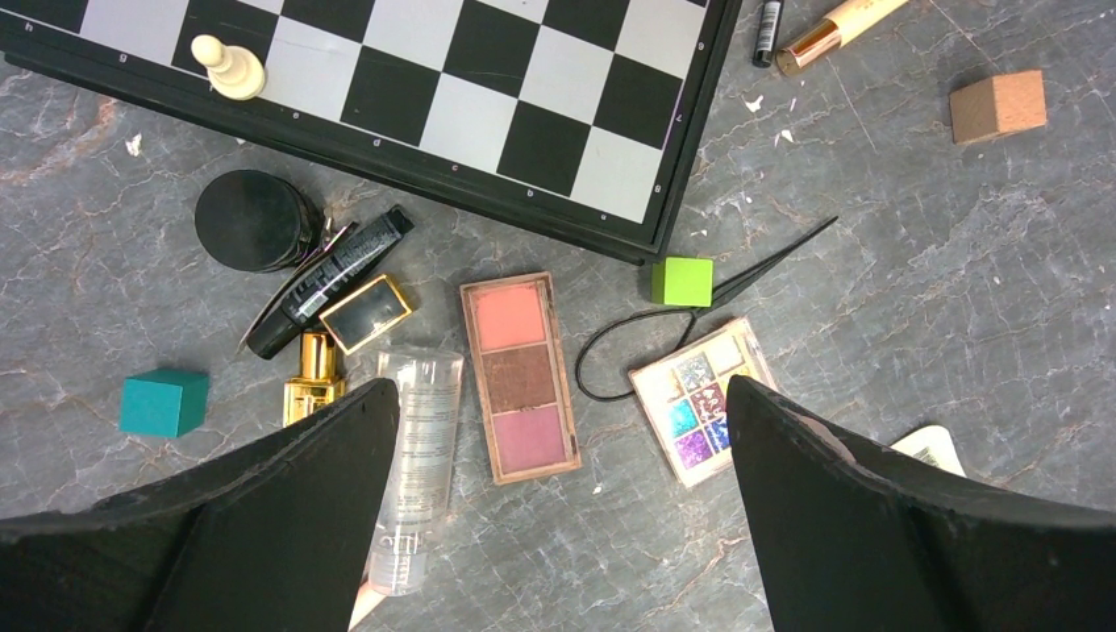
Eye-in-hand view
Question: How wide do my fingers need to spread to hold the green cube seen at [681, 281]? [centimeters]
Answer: 3.0 cm.

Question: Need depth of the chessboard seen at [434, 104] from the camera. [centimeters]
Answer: 25.2 cm.

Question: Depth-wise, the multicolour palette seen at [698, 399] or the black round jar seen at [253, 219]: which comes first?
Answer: The black round jar.

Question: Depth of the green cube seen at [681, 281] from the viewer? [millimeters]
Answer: 287 mm.

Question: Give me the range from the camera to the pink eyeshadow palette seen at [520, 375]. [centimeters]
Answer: 29.6 cm.

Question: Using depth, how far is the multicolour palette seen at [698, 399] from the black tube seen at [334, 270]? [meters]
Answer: 0.198 m.

